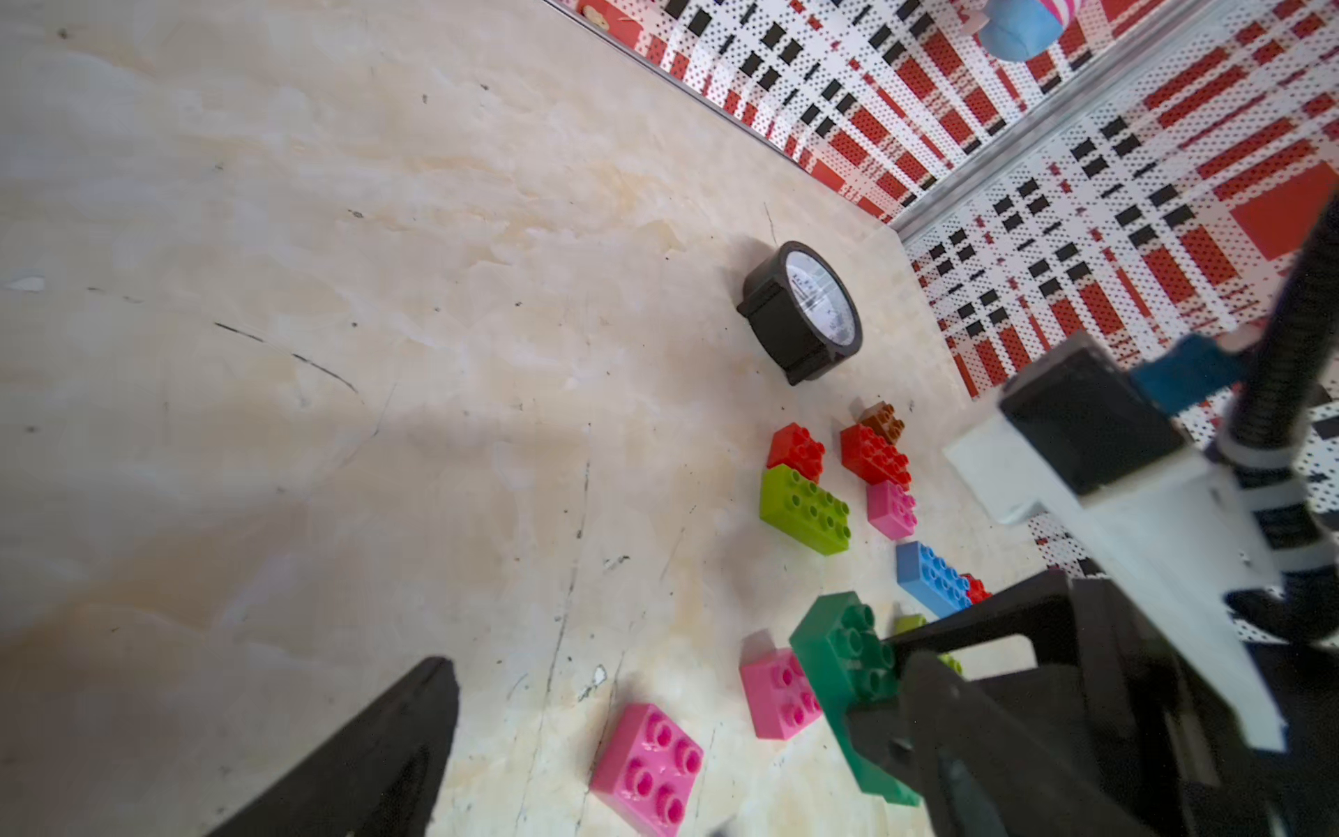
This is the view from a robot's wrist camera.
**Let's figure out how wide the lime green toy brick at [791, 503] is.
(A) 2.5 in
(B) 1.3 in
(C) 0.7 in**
B

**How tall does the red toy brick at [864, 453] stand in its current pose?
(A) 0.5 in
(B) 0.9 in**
B

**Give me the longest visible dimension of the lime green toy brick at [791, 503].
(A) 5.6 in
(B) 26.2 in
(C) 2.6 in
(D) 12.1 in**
C

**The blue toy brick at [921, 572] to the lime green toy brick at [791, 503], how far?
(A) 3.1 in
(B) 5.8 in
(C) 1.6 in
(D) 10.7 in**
B

